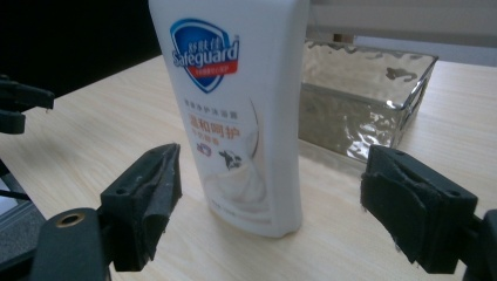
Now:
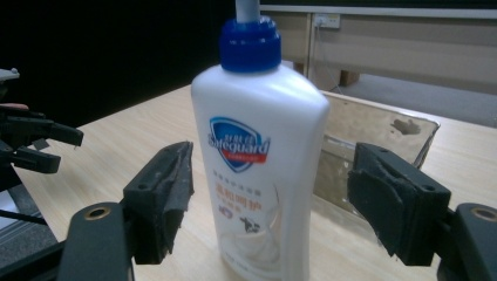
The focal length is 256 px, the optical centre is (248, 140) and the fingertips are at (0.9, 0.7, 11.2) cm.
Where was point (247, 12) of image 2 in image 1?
out of view
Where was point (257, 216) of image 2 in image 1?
[236, 145]
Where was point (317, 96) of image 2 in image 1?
out of view
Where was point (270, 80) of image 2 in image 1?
out of view
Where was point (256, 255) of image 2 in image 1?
[241, 196]
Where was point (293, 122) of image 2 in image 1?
[264, 8]
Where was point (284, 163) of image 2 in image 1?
[258, 67]
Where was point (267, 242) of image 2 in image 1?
[251, 177]
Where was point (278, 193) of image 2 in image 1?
[256, 110]
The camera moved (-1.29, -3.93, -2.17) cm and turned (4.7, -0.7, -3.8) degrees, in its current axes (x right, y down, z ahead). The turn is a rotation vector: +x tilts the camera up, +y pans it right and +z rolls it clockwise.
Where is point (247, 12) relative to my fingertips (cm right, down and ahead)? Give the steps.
Match in image 1: out of view, so can't triangulate
Depth ≈ 13.3 cm
Right of the camera = (x - centre x) × depth / focal length = (247 - 248) × 13.3 / 256 = -0.1 cm
Down from the camera = (y - centre y) × depth / focal length = (12 - 140) × 13.3 / 256 = -6.7 cm
From the fingertips = (right, down, depth) - fingertips = (-0.1, -6.7, 13.3) - (0.9, 0.7, 11.2) = (-1.0, -7.4, 2.1) cm
If I closed now, would that point be between the fingertips? no
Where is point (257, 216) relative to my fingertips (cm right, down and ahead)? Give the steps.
Match in image 1: (236, 145)
Lens distortion: small
With the camera's turn undone = (236, 145) rotated by (-4.7, 0.7, 3.8) degrees = (238, 165)
Shift in y = 165 - 216 = -51 px
Pixels from centre = 165 - 140 = 25 px
Depth = (focal length × move down - pixels from centre × move ahead) / shift = (256 × (-3.93) - 25 × (-2.17)) / (-51) = (-1006.08 - (-54.25)) / (-51) = -951.83 / (-51) = 18.7 cm
Right of the camera = (x - centre x) × depth / focal length = (257 - 248) × 18.7 / 256 = 0.7 cm
Down from the camera = (y - centre y) × depth / focal length = (216 - 140) × 18.7 / 256 = 5.6 cm
From the fingertips = (right, down, depth) - fingertips = (0.7, 5.6, 18.7) - (0.9, 0.7, 11.2) = (-0.2, 4.9, 7.5) cm
If I closed now, would that point be between the fingertips? no
